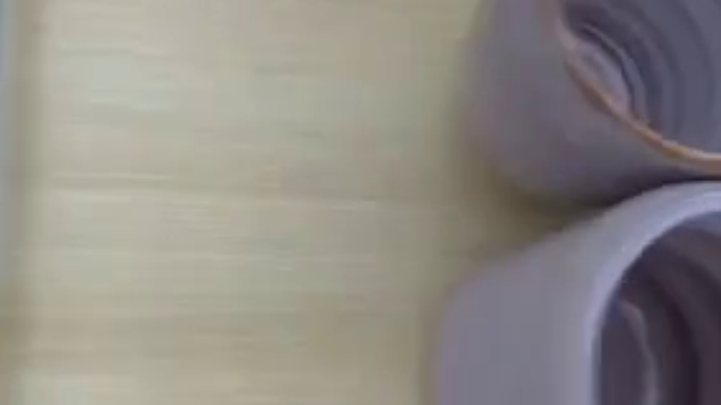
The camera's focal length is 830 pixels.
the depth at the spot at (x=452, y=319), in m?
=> It's about 0.253 meters away.
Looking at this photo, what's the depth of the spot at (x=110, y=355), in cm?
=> Depth: 24.7 centimeters.
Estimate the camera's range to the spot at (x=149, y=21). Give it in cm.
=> Looks like 26.7 centimeters.
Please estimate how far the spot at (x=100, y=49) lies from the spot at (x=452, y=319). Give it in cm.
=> It's about 13.6 centimeters.
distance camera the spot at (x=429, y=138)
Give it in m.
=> 0.277 meters or so.
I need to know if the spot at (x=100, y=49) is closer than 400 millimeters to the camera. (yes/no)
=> yes
